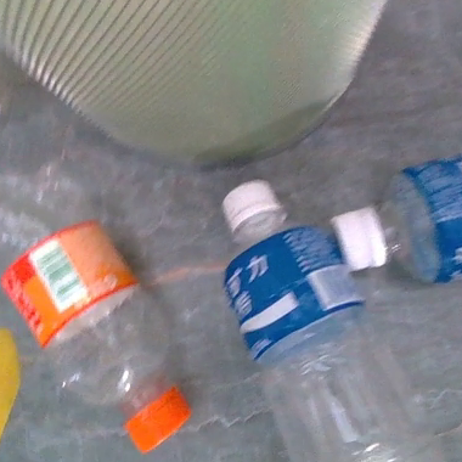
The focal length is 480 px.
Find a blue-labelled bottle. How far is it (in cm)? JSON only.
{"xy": [339, 401], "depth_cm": 20.3}
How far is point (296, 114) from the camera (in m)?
0.26
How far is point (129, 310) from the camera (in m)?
0.24
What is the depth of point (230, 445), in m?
0.26
